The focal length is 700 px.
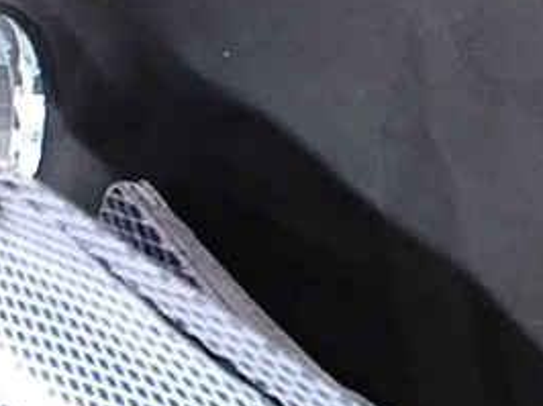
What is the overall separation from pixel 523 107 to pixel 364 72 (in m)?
0.03

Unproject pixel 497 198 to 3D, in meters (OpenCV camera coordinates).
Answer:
(0.036, -0.001, 0.108)

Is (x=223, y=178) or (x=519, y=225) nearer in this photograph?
(x=519, y=225)

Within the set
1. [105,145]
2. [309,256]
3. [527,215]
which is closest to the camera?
[527,215]

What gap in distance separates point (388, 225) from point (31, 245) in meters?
0.07

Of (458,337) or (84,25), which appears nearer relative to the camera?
(458,337)

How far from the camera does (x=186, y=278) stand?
5.00 inches

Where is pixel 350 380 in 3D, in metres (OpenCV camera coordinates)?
(0.014, 0.032, 0.124)

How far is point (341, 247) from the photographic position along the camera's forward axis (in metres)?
0.12

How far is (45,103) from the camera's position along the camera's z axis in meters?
0.16

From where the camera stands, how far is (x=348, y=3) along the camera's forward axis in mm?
120

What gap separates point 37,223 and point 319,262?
0.05 metres

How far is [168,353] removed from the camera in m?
0.13

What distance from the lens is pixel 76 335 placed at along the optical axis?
0.445 ft

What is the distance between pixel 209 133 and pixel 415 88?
43 millimetres

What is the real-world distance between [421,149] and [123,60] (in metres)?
0.07

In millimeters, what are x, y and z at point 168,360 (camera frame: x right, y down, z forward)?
(-20, 29, 129)

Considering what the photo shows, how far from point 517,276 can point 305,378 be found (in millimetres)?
40

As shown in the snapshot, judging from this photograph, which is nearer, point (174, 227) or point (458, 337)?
point (458, 337)

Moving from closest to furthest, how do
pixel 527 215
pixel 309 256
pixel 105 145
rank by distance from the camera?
1. pixel 527 215
2. pixel 309 256
3. pixel 105 145

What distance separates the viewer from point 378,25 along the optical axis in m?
0.12

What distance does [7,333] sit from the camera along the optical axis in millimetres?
139

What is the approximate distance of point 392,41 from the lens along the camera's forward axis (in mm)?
116
